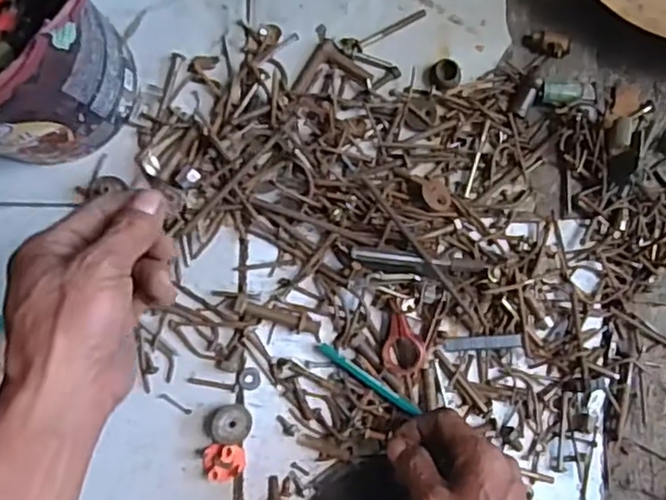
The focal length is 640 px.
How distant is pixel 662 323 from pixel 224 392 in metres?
0.37

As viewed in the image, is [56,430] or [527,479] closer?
[56,430]

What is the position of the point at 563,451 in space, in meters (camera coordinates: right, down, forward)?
(0.189, 0.165, 0.496)

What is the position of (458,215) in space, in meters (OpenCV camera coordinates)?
(0.105, -0.029, 0.512)

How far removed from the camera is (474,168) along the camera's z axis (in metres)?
0.51

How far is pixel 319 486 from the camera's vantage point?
512 mm

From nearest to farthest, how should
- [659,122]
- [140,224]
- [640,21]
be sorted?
[140,224]
[640,21]
[659,122]

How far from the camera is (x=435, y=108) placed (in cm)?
51.8

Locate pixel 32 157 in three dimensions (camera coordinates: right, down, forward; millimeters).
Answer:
(-211, -68, 519)

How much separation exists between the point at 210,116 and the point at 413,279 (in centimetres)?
20.5

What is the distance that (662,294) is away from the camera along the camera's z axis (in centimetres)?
51.8

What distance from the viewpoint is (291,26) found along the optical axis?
536mm

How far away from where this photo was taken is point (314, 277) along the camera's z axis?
0.52 meters

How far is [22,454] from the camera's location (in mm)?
348

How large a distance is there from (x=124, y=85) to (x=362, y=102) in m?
0.18

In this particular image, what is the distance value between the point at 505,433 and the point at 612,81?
1.060 ft

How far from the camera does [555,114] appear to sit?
0.51 metres

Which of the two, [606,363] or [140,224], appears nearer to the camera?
[140,224]

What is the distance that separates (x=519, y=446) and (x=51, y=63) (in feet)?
1.39

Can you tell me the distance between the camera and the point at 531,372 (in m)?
0.51

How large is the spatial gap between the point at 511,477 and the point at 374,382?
132mm

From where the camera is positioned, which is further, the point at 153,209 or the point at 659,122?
the point at 659,122

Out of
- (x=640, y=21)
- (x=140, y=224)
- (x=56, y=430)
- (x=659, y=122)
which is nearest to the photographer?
(x=56, y=430)
